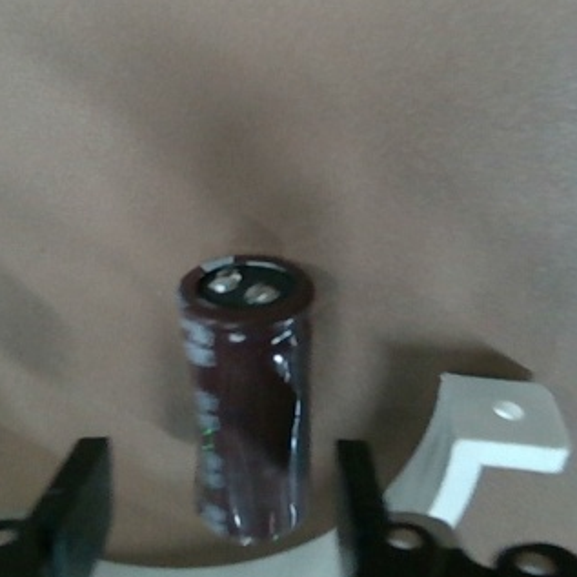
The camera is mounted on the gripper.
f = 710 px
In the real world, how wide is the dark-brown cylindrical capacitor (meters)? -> 0.025
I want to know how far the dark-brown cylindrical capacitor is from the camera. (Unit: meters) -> 0.148
